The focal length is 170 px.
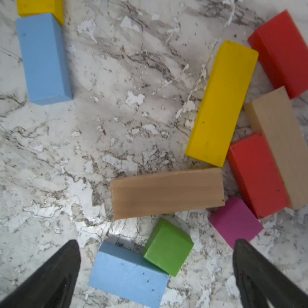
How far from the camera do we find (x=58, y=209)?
15.1 cm

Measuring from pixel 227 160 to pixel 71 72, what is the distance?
6.05 inches

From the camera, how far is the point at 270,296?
0.226 ft

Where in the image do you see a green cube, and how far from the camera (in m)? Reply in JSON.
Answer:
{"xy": [168, 247], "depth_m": 0.139}

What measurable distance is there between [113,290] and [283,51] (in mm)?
224

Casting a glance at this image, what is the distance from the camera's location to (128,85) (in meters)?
0.150

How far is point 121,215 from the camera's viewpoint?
138 mm

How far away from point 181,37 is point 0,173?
0.192 m

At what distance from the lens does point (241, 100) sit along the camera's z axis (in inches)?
5.43

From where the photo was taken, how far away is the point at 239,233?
141 mm

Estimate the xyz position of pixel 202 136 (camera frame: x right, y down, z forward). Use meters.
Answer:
(0.039, -0.013, 0.138)

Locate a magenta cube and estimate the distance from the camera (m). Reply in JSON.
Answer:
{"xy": [235, 221], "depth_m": 0.140}

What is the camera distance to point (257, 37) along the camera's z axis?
141 millimetres

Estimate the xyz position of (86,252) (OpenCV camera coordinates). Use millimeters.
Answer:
(-60, 81, 153)

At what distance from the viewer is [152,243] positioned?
13.9cm

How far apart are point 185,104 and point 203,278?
5.75 inches
